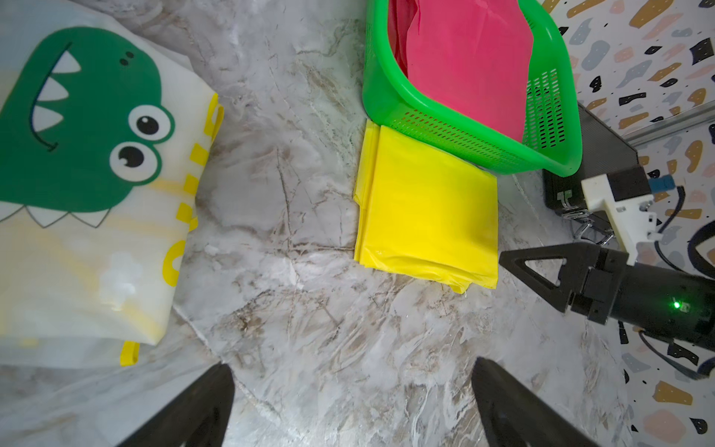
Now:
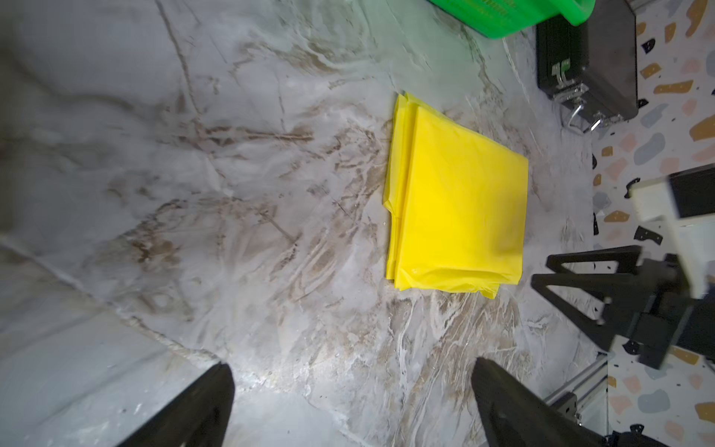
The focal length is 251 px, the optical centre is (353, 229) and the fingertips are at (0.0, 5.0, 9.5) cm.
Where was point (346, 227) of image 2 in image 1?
[376, 317]
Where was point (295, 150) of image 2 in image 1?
[346, 258]
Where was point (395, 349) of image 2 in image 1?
[409, 431]
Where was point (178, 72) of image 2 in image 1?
[284, 210]
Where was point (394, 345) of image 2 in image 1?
[408, 427]
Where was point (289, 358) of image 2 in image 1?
[323, 421]
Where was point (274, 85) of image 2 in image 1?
[338, 215]
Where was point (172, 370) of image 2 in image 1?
[244, 414]
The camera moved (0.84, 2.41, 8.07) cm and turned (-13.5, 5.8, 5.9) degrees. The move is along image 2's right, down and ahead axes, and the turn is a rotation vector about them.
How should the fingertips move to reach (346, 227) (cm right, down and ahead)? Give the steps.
Same point in image 1: (376, 317)
Lens distortion: small, but non-square pixels can throw off triangulation
Depth by eye ≈ 21.9 cm
Right of the camera = (x - centre x) * depth / focal length = (346 - 353) * 21.9 / 251 = -0.6 cm
Down from the camera = (y - centre y) * depth / focal length = (227 - 229) * 21.9 / 251 = -0.2 cm
From the fingertips = (right, down, depth) - fingertips = (-0.6, -0.2, 21.9) - (0.0, 5.0, 9.5) = (-0.6, -5.2, 12.4) cm
Between the fingers? no
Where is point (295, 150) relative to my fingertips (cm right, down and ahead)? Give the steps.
Same point in image 1: (346, 258)
Lens distortion: small, but non-square pixels can throw off triangulation
Depth by eye ≈ 19.5 cm
Right of the camera ≈ -4.5 cm
Down from the camera ≈ -5.8 cm
From the fingertips = (right, down, depth) - fingertips = (-4.5, -5.8, 19.5) - (0.0, 5.0, 9.5) = (-4.5, -10.8, 10.0) cm
Between the fingers? no
